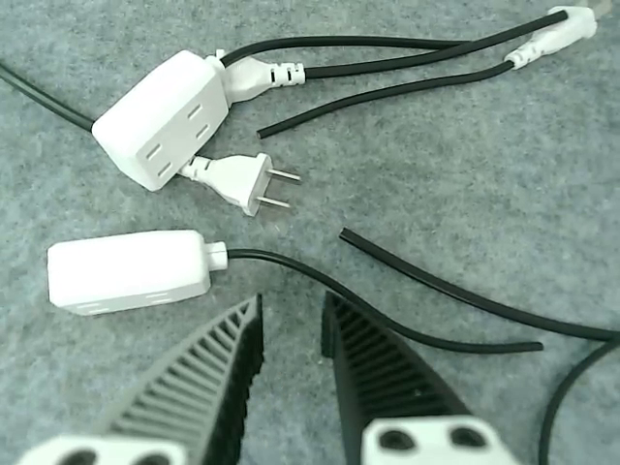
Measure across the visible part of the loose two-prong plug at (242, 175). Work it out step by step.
Actual span ≈ 2.1 cm
Edge pixels: (227, 201), (254, 156)
Span in pixels = √((254 − 227)² + (201 − 156)²) = 52 px
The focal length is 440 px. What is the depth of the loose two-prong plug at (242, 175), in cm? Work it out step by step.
Distance = focal length × actual span ÷ span in pixels = 440 × 2.1 ÷ 52 = 17.8 cm
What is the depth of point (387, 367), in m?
0.10
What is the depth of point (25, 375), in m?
0.16
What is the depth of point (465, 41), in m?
0.22
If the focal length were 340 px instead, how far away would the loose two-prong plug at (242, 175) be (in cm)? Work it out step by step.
Distance = focal length × actual span ÷ span in pixels = 340 × 2.1 ÷ 52 = 13.7 cm
